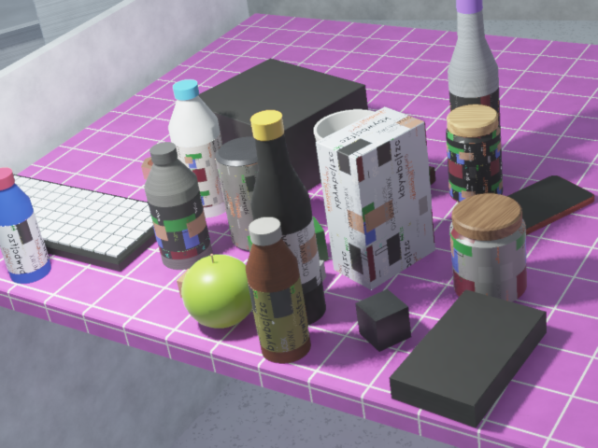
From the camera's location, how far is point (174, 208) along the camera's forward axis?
1180mm

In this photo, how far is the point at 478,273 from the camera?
106.0cm

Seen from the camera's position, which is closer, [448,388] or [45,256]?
[448,388]

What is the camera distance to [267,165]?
1017 millimetres

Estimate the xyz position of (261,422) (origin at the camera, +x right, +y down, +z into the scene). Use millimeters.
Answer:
(-72, 379, 2004)

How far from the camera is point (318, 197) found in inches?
52.14

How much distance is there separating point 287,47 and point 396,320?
0.829 metres

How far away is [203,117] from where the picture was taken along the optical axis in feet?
4.135

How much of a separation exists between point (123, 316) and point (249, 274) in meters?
0.215

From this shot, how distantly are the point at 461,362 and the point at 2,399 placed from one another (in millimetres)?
861

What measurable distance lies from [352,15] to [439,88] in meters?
2.232

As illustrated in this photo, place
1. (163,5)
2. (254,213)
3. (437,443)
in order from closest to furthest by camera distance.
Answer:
(254,213) < (163,5) < (437,443)

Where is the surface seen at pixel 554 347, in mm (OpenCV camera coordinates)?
(248, 120, 1019)

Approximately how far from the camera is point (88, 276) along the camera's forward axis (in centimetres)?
123.9

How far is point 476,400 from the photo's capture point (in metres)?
0.930

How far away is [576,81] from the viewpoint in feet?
4.939

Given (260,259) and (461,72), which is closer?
(260,259)
